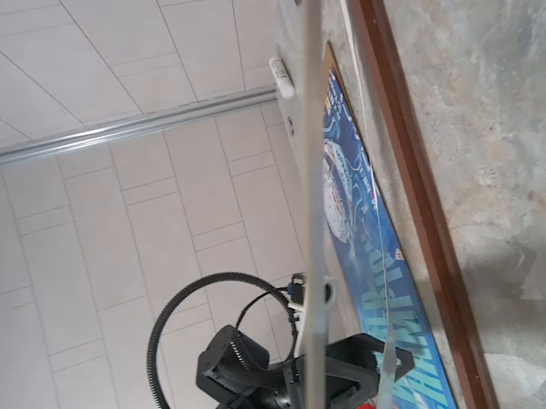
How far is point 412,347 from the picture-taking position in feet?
1.199

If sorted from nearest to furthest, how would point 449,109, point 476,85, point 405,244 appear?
point 476,85 < point 449,109 < point 405,244

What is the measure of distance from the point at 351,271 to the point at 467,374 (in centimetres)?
34.5

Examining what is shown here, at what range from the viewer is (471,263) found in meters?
0.219

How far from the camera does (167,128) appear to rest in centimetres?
96.4

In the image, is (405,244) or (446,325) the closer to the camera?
(446,325)

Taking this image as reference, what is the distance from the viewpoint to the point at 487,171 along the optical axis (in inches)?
7.28

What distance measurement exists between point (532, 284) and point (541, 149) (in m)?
0.070

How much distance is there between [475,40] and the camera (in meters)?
0.174

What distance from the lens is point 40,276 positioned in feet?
2.916

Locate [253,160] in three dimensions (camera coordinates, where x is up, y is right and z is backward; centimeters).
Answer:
(10.5, -4.4, -95.3)

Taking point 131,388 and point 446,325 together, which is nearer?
point 446,325

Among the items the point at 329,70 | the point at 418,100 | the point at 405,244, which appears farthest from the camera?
the point at 329,70

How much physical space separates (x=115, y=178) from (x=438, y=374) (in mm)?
857

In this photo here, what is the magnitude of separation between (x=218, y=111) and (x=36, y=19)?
40.8cm

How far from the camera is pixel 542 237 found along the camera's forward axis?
0.154 metres

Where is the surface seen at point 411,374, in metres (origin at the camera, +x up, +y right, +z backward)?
(-0.198, 0.171, -0.393)

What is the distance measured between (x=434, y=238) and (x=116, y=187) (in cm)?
85.1

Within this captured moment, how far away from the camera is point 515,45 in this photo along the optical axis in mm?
149

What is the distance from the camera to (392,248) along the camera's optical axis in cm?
35.7

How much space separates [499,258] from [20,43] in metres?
0.762

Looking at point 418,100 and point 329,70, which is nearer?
point 418,100

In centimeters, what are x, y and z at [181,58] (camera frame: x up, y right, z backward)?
(27.8, -18.1, -77.5)
